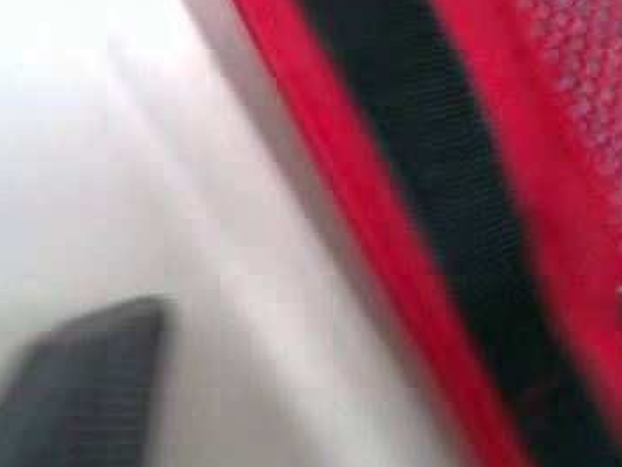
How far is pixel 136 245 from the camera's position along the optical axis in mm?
102

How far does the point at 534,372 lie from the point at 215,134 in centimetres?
6.1

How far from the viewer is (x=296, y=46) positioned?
109 millimetres

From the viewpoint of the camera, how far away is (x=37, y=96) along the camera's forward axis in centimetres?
10.4

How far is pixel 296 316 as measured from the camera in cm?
10.6

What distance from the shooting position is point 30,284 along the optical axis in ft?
0.316

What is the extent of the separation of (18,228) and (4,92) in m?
0.021

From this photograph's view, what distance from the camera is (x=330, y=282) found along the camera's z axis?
0.109m

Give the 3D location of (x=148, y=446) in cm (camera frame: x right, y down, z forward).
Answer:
(-2.0, 2.6, 8.5)

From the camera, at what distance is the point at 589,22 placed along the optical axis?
134mm

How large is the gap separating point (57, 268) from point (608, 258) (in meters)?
0.086

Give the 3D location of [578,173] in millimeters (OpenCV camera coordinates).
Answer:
(46, -10, 119)

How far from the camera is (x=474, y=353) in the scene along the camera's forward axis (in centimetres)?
10.4

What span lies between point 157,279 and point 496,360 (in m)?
0.052

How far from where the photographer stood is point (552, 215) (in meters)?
0.113

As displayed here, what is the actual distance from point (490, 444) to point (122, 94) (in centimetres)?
7.7

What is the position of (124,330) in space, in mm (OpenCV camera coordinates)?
(-22, 11, 82)

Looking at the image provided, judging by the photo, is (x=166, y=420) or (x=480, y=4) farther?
(x=480, y=4)

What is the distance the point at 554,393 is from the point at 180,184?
0.065m
